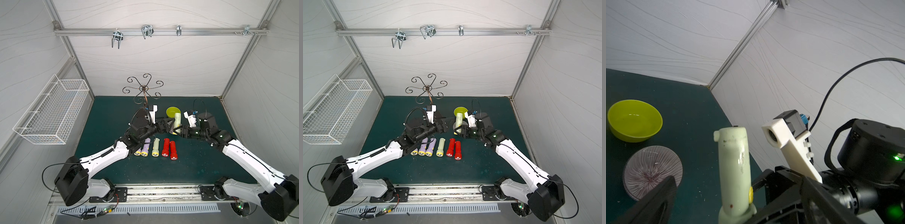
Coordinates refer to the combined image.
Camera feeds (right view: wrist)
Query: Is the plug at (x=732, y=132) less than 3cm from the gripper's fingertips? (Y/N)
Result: N
